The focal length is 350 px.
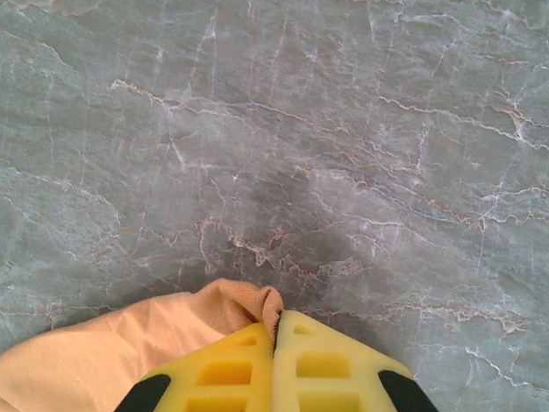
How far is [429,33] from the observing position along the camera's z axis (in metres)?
0.16

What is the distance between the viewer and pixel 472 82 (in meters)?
0.16

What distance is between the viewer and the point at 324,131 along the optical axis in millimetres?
165

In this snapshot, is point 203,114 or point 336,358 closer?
point 336,358

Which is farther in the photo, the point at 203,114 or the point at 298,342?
the point at 203,114

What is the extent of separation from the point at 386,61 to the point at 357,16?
2.6 centimetres

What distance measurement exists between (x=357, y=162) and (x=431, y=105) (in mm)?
44

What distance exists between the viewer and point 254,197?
0.17 metres

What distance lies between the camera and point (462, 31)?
0.16 meters

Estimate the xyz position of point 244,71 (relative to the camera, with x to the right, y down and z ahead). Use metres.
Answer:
(-0.014, -0.064, 0.164)

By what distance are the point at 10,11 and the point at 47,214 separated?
0.328ft

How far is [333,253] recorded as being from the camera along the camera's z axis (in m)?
0.17

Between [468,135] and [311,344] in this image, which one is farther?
[468,135]

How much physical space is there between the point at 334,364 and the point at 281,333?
0.49 inches

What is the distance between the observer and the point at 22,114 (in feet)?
0.55

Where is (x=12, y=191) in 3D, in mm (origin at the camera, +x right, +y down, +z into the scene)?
(-130, -7, 168)

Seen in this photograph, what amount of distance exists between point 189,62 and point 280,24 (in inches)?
1.84

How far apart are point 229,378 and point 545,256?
17.1 centimetres

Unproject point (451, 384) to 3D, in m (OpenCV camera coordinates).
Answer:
(0.086, 0.087, 0.168)

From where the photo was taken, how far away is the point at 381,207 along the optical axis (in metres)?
0.17

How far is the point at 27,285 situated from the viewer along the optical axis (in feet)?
0.56
